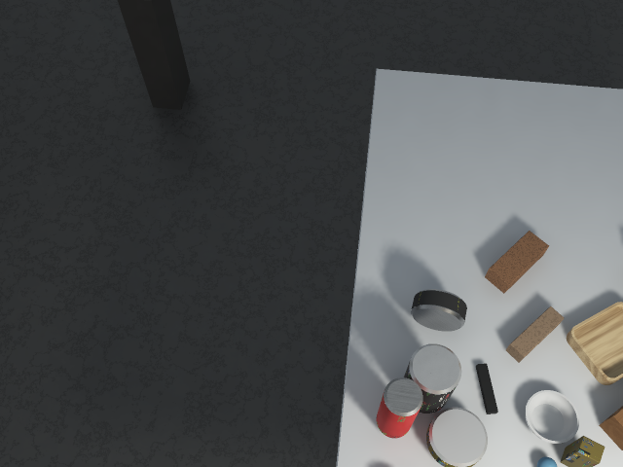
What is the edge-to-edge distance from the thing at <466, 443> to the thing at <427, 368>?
0.6 cm

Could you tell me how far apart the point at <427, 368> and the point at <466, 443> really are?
12.9 cm

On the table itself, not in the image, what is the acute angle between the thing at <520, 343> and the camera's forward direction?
51°

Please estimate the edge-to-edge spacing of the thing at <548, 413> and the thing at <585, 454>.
0.5 cm

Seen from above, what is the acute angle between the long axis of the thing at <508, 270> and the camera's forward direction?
48°

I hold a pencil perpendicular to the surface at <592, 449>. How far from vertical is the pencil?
0°

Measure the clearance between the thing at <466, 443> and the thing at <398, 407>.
2.5 cm

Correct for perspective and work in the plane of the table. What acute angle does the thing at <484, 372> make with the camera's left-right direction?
85°

